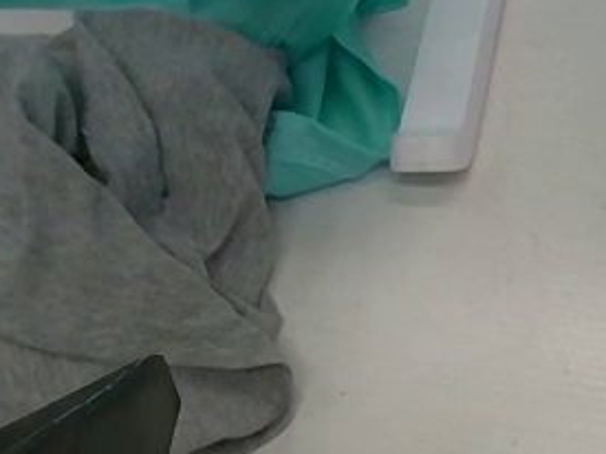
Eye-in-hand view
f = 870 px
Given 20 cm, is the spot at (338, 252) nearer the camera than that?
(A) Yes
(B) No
(B)
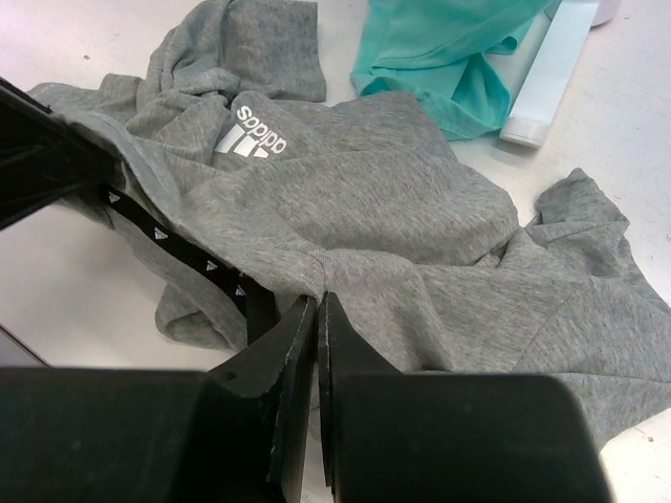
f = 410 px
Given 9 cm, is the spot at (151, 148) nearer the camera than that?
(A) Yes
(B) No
(B)
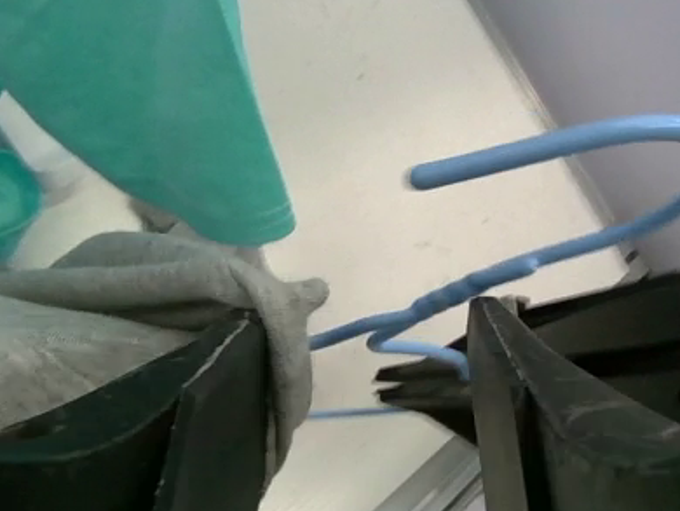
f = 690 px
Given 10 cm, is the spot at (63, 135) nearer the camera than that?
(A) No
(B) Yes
(A)
